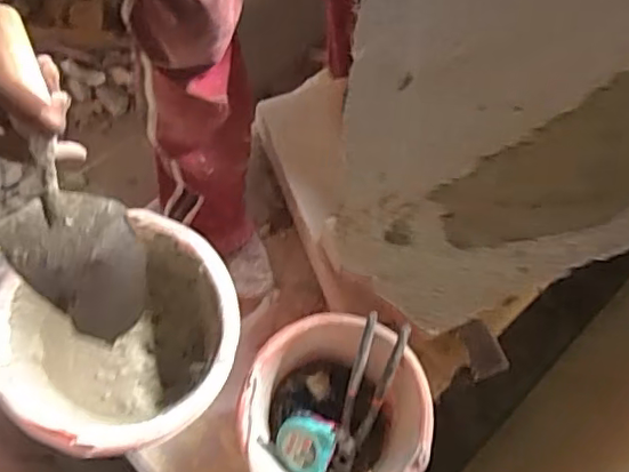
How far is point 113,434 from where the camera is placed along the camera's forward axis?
770mm

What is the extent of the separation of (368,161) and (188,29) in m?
0.352

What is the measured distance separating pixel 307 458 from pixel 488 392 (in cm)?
101.4

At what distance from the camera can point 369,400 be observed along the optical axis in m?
0.909

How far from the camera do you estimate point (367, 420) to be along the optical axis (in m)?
0.900

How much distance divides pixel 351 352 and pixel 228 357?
0.618 ft

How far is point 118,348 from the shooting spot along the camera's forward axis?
0.878 meters

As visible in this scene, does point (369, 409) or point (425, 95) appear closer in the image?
point (425, 95)

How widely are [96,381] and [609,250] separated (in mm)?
733

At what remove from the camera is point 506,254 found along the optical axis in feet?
0.986

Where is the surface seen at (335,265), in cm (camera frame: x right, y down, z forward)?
(2.9, 4.3, 96.6)

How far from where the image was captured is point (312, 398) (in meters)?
0.954

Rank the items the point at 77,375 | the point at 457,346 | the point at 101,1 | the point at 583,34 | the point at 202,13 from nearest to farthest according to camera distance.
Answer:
the point at 583,34, the point at 202,13, the point at 77,375, the point at 457,346, the point at 101,1

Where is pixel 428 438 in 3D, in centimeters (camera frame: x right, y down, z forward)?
(14.1, 25.1, 83.3)

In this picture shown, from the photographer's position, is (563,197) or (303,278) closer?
(563,197)

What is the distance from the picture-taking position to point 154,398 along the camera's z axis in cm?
88.2

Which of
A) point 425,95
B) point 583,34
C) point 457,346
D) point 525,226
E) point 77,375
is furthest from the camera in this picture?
point 457,346

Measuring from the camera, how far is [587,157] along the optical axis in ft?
0.797

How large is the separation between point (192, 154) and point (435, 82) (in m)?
0.585

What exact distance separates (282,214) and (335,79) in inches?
9.97

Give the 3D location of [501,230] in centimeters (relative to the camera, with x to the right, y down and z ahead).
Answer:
(7.8, -0.2, 28.2)

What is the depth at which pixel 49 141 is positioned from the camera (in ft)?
1.561
